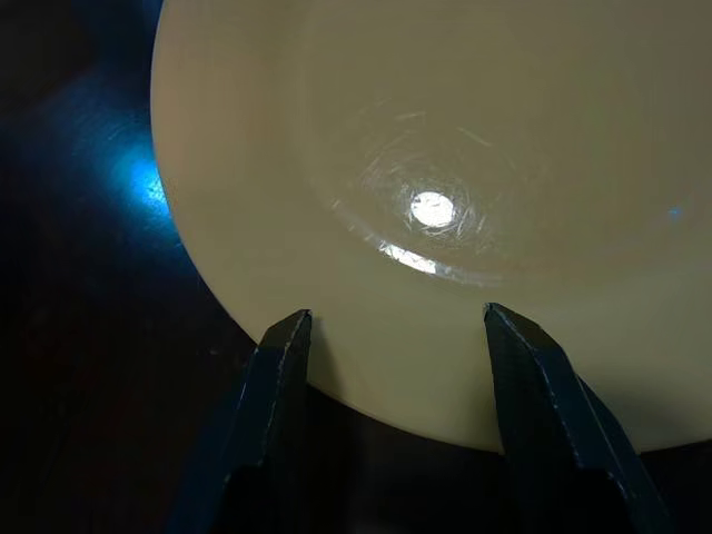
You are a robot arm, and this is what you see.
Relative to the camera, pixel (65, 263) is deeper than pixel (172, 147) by 26 millimetres.
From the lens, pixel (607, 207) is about 119 millimetres away.
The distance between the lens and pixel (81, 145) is 163 millimetres.
